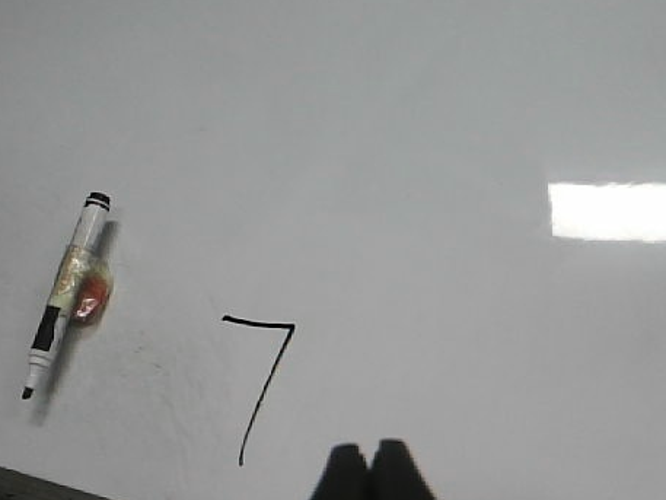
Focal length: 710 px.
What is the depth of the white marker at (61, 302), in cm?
44.9
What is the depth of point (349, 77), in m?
0.46
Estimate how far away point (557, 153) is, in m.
0.39
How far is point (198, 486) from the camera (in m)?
0.39
